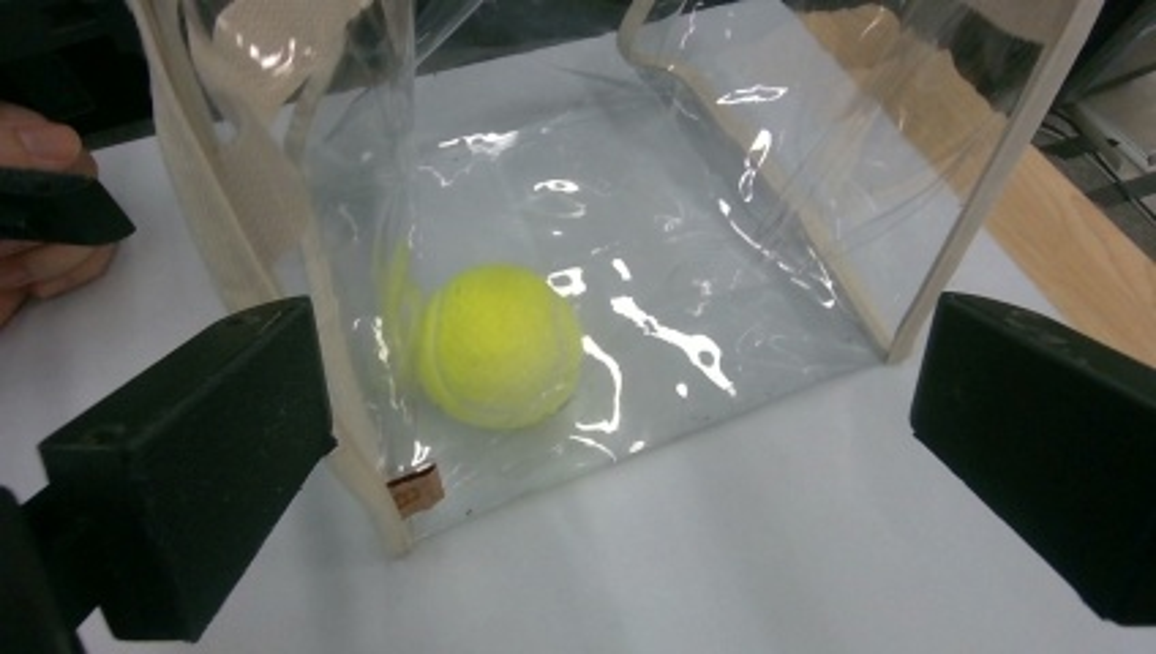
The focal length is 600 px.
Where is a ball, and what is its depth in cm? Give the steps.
Location: (497, 344)
Edges: (413, 347), (582, 347)
Size in pixels = 582 - 413 = 169 px
Physical size ≈ 6.5 cm
Distance = focal length · physical size / size in pixels = 600 · 6.5 / 169 = 23.1 cm
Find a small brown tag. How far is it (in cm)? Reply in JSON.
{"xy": [415, 491], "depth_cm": 20.4}
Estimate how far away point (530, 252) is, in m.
0.311
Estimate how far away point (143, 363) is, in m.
0.270
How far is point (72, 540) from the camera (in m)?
0.054
